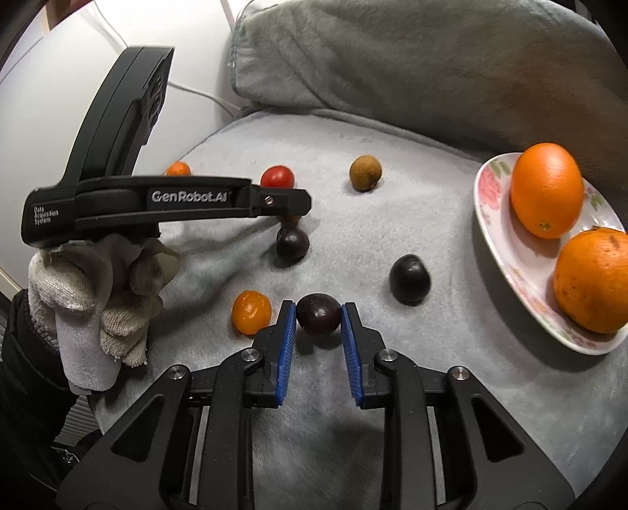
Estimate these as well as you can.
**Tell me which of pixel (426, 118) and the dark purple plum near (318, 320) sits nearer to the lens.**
the dark purple plum near (318, 320)

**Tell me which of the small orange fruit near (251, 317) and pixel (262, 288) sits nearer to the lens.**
the small orange fruit near (251, 317)

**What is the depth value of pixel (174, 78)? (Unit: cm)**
~28.0 cm

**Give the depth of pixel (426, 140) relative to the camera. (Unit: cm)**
~23.2 cm

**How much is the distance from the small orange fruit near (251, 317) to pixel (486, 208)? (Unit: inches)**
~6.3 in

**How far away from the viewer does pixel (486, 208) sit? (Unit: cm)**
~12.7 cm

